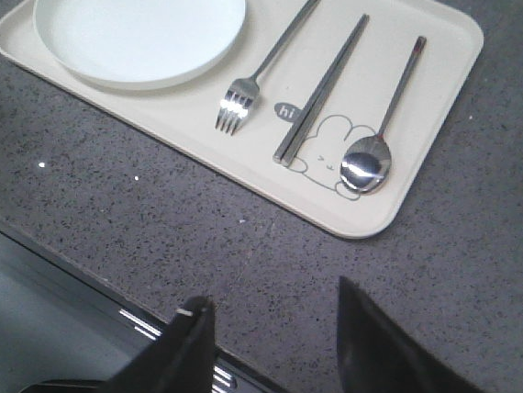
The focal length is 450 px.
Operator check: the plate at (124, 40) left or right of TCP? Reply in plain English.
From the hand's current position, the plate at (124, 40) is to the left.
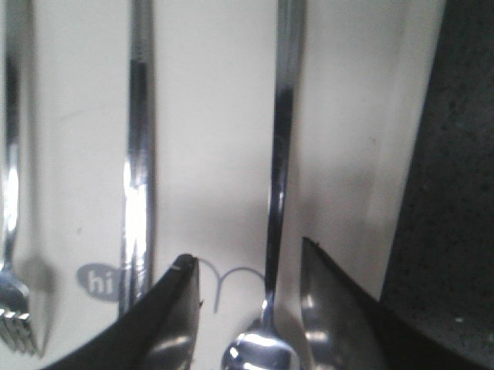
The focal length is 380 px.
Operator check: the fork at (16, 329) left or right of TCP? Reply in plain English.
From the hand's current position, the fork at (16, 329) is to the left.
